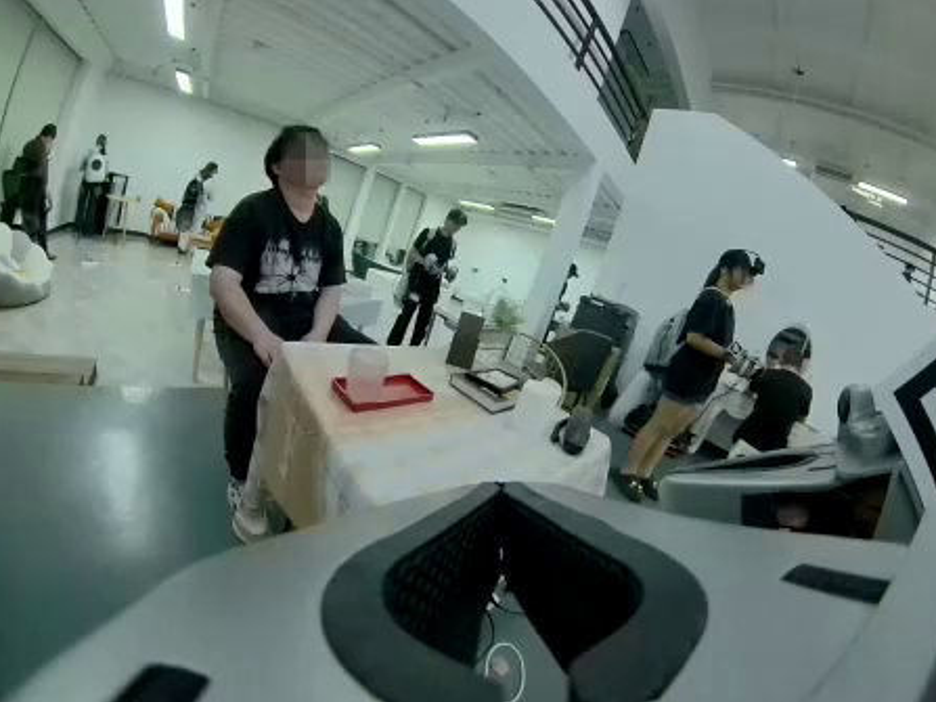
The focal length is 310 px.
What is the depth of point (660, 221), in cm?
325.6
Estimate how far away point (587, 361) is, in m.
1.881
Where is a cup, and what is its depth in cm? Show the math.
Position in the image: (365, 371)
Edge pixels: (367, 346), (367, 401)
Size in pixels = 401 - 346 = 55 px
Real size ≈ 10.1 cm
Depth = focal length · real size / size in pixels = 310 · 10.1 / 55 = 56.9 cm
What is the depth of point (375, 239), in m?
5.520
